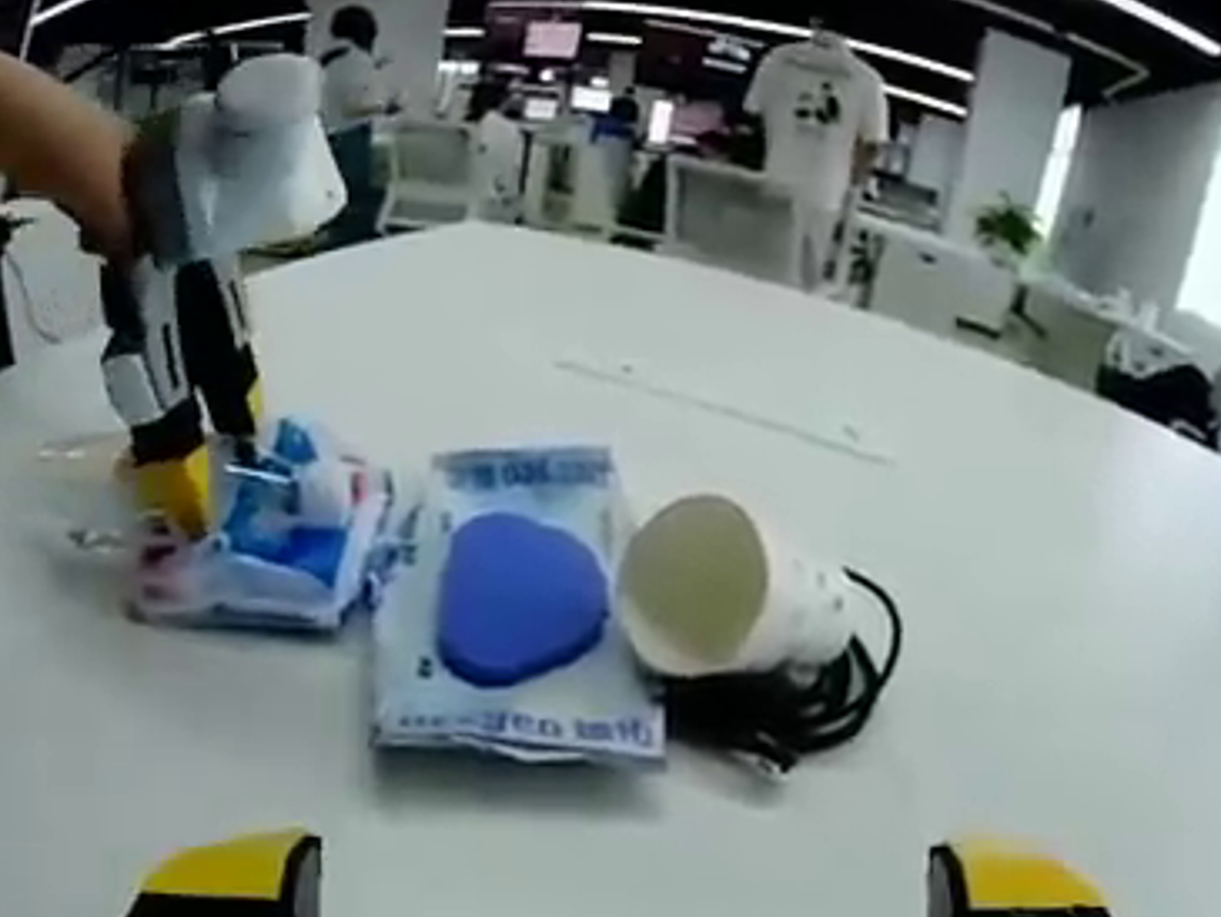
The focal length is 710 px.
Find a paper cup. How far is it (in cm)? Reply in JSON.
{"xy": [720, 594], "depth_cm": 25.0}
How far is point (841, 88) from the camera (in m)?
2.151
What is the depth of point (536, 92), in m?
3.175
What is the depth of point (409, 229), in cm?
277.3
